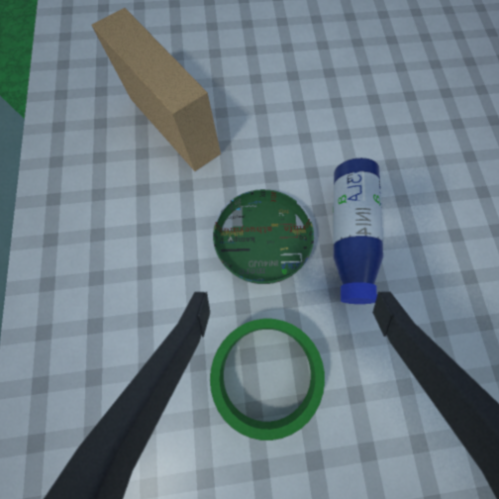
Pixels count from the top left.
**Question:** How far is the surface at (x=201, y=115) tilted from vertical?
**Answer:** 0°

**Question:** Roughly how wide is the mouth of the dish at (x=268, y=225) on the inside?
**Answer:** 9 cm

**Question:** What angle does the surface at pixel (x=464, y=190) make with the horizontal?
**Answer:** 0°

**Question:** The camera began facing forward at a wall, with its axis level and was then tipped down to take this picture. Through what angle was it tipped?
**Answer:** 69°

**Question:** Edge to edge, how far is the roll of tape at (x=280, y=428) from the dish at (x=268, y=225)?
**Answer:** 3 cm

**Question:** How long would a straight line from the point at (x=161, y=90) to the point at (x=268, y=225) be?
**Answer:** 14 cm

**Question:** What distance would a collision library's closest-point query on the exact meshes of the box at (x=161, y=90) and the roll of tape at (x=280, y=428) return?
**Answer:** 17 cm

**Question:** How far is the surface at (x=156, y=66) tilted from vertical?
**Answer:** 90°

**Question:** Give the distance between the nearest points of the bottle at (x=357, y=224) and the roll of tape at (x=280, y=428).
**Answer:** 4 cm

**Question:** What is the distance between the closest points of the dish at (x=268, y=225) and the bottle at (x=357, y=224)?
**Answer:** 2 cm

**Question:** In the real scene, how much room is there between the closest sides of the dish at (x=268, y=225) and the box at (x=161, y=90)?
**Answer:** 6 cm

